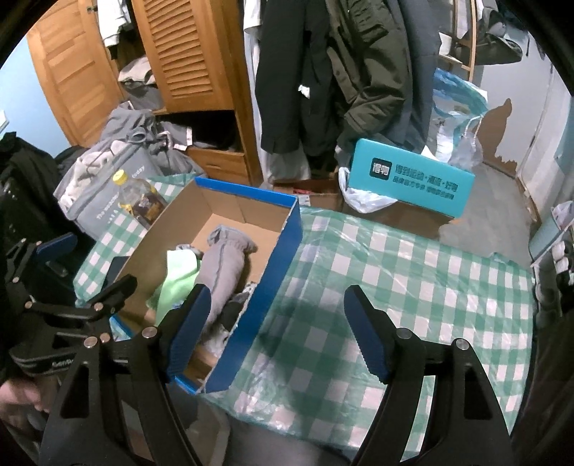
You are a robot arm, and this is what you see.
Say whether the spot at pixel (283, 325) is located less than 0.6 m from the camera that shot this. Yes.
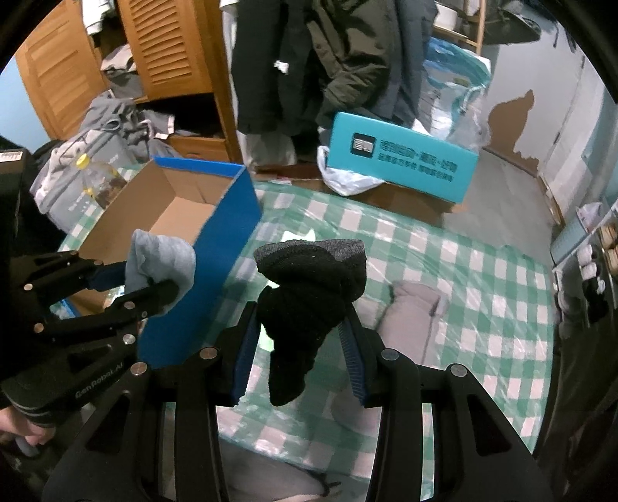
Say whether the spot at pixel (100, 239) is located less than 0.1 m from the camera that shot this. No.
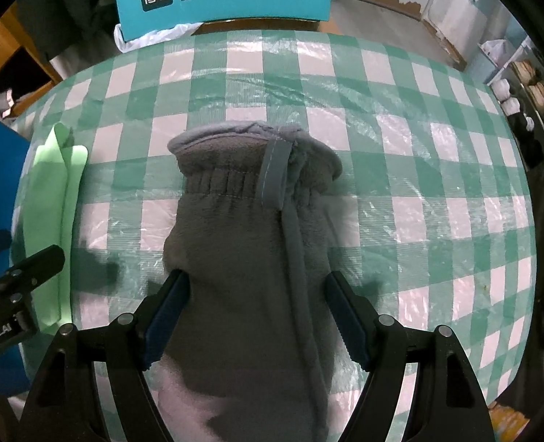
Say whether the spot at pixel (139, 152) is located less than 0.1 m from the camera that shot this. No.
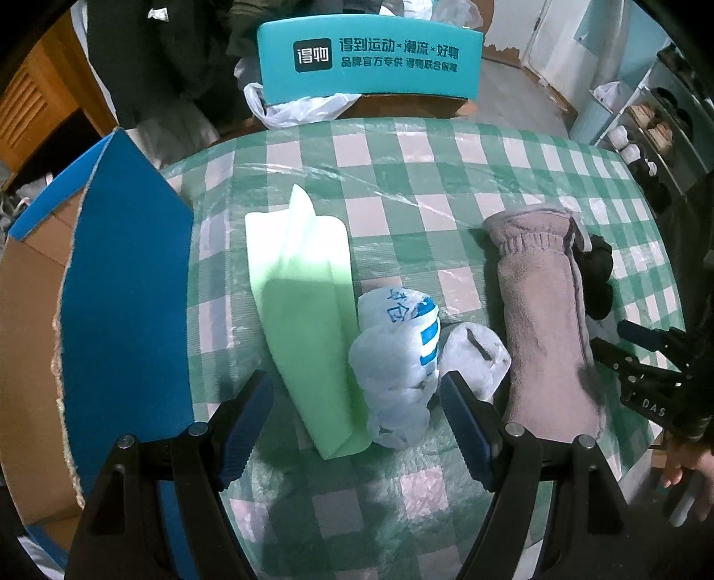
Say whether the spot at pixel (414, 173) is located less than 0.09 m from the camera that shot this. No.
